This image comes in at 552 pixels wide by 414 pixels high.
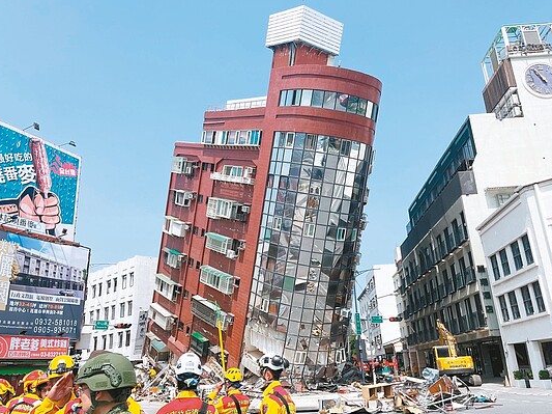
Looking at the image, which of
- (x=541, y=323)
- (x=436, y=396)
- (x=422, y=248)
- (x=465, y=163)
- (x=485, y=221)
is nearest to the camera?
(x=436, y=396)

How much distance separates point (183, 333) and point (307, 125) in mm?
22794

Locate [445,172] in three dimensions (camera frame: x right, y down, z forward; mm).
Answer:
(17757, -3579, 51844)

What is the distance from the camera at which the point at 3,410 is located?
8.02 meters

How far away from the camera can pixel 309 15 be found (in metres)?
43.7

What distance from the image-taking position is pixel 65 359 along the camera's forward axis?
19.5 ft

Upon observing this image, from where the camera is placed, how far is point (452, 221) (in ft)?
147

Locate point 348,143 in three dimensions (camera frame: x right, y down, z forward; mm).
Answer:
(5647, -4926, 38678)

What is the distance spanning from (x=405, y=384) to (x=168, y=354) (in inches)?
1337

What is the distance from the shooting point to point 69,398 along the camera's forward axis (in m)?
5.63

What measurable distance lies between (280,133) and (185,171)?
13136mm

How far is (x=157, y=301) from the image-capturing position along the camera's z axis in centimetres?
5353

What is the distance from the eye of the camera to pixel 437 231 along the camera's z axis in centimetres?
4980

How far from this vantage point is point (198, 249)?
151 feet

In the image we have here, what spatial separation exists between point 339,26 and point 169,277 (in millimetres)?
29201

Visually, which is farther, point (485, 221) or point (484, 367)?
point (484, 367)

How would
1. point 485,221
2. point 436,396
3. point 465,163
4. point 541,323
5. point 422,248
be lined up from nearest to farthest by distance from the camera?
point 436,396, point 541,323, point 485,221, point 465,163, point 422,248

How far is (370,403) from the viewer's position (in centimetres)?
2382

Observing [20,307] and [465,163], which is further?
[465,163]

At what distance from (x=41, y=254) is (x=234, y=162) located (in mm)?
17285

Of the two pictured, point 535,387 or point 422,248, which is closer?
point 535,387

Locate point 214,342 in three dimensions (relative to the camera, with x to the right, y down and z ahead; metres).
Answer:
(-5.11, 11.35, 41.96)

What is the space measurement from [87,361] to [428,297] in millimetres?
56420
